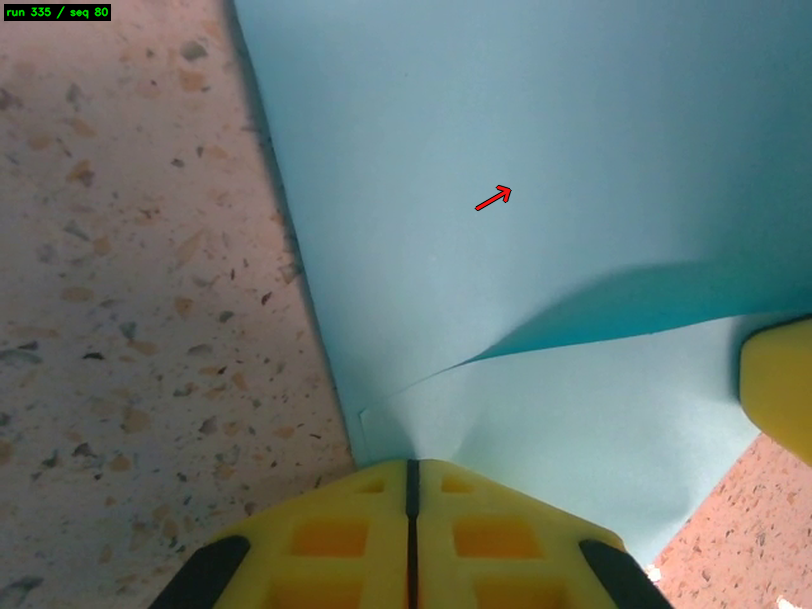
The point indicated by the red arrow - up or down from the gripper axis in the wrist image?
up
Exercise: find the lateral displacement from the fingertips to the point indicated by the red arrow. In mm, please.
16 right
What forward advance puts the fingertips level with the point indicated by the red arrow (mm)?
19
